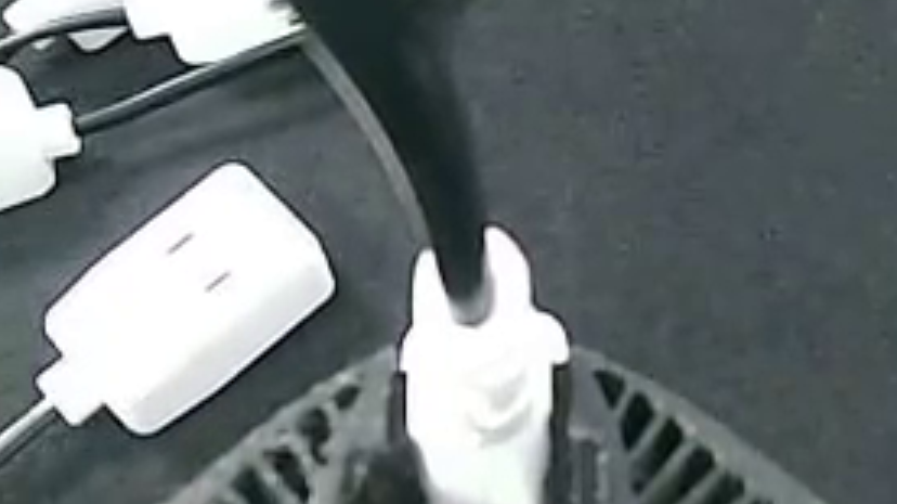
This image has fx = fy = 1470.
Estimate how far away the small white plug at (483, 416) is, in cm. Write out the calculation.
Actual size ≈ 1.2 cm
Opposite edges: (407, 416), (554, 416)
Size in the image = 554 - 407 = 147 px
Depth = focal length × actual size / size in the image = 1470 × 1.2 / 147 = 12.0 cm
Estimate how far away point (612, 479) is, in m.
0.11
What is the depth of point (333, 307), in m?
0.29
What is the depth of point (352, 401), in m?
0.12
